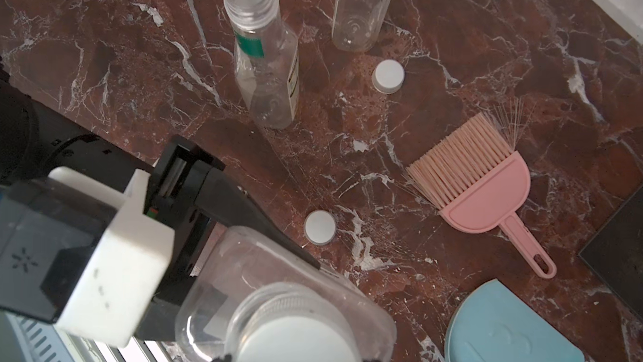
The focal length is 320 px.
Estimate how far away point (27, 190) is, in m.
0.09
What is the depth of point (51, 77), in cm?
44.8
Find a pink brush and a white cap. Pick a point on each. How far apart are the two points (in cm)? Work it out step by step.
Pink brush: at (472, 174), depth ~ 39.9 cm
White cap: at (390, 72), depth ~ 41.8 cm
Offset in the image plane ~ 15.9 cm
Depth offset = 41.8 - 39.9 = 1.9 cm
Total distance = sqrt(offset in the image plane**2 + depth offset**2) = sqrt(15.9**2 + 1.9**2) = 16.0 cm
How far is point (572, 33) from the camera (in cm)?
43.0
